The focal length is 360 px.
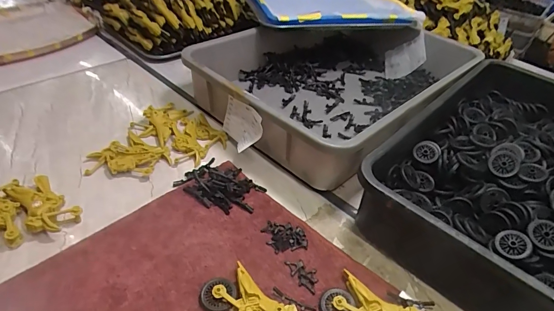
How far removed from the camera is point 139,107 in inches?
25.68

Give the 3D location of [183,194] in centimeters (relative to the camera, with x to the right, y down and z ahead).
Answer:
(-12.6, 5.3, 48.8)

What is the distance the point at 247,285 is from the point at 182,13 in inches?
22.89

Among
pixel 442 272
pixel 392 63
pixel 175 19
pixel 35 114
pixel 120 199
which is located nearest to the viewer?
pixel 442 272

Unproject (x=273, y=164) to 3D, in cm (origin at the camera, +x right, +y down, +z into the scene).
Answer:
(-0.6, 1.5, 56.0)

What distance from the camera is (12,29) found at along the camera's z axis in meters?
0.745

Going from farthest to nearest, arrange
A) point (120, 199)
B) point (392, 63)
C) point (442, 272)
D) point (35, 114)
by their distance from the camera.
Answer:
point (392, 63), point (35, 114), point (120, 199), point (442, 272)

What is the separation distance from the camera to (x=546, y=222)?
0.429 meters

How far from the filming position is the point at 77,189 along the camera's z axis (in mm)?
483

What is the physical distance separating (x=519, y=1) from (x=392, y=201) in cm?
212.9

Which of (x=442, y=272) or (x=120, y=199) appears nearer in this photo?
(x=442, y=272)

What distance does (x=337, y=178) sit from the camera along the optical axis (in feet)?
1.688

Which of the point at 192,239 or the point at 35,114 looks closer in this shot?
the point at 192,239

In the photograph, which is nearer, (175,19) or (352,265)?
(352,265)

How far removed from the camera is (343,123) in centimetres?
65.7

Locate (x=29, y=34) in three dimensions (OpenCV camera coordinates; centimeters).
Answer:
(-50.5, -24.8, 73.5)

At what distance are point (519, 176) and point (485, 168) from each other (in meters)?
0.042

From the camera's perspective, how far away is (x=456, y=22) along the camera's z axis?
2.770ft

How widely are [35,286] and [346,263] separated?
336mm

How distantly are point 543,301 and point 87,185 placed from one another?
21.03 inches

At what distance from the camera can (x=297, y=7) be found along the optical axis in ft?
2.769

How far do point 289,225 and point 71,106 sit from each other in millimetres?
434

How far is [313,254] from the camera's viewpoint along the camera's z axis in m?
0.437
